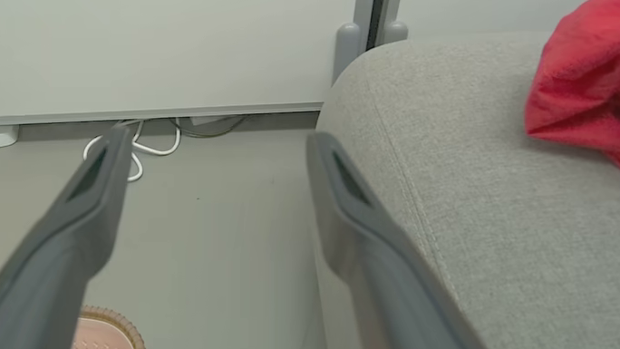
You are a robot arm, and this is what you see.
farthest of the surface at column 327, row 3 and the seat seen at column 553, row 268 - the surface at column 327, row 3
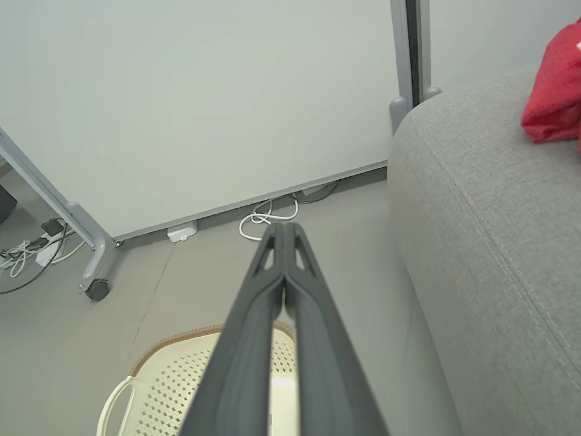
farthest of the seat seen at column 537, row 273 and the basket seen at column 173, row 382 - the basket
